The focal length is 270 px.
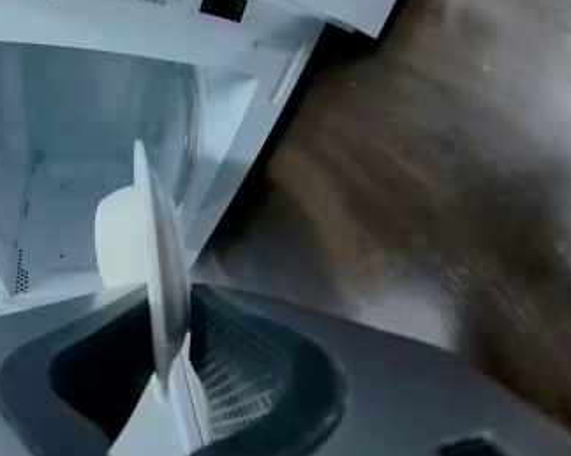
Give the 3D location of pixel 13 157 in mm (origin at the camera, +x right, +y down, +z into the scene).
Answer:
(-356, -76, 224)

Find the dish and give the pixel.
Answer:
(161,257)

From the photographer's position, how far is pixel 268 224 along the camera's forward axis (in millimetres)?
224

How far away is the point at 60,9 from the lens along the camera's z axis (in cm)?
5.4

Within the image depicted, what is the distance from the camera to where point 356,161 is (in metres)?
0.16

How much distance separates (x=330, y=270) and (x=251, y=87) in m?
0.13

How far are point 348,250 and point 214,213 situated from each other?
11.8 cm

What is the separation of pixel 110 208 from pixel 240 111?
0.329ft

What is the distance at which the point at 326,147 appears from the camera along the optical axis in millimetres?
174

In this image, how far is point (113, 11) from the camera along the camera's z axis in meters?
0.07

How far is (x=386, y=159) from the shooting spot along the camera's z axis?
0.15 metres

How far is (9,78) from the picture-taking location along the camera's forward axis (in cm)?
16.5

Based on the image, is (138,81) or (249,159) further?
(138,81)

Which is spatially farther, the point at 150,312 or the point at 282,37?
the point at 282,37

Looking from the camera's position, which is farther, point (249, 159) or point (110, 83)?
point (110, 83)

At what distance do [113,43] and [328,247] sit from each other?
17.0 centimetres

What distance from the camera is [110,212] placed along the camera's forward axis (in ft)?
0.40

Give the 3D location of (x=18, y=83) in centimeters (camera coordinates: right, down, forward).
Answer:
(-33.1, -17.3, 18.9)
